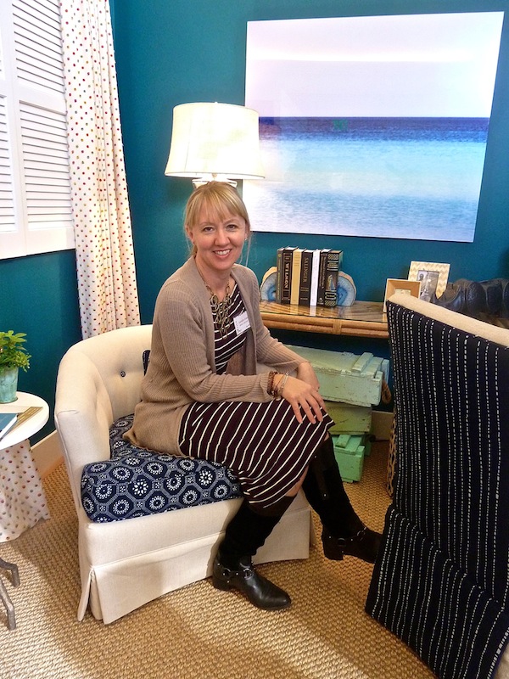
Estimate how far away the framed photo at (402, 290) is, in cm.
214.5
